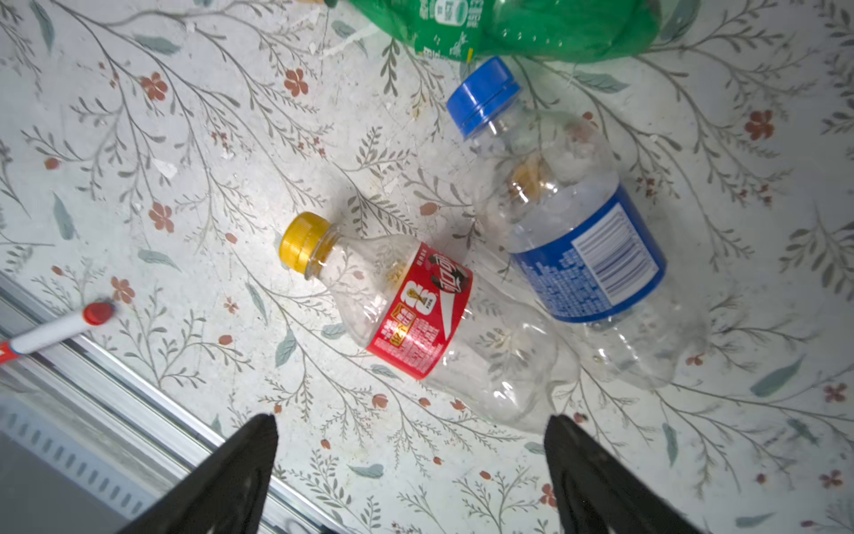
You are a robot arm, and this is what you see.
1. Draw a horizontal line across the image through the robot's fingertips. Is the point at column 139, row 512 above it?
no
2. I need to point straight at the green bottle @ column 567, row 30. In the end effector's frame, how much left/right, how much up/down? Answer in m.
right: 0.066m, then up: 0.111m
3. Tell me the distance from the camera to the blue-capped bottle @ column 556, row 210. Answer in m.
approx. 0.122m
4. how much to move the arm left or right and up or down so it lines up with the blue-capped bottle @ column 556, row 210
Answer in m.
right: 0.060m, then up: 0.050m
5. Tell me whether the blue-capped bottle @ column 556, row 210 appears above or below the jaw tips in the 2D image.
above
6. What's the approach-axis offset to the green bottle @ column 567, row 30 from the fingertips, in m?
approx. 0.087m
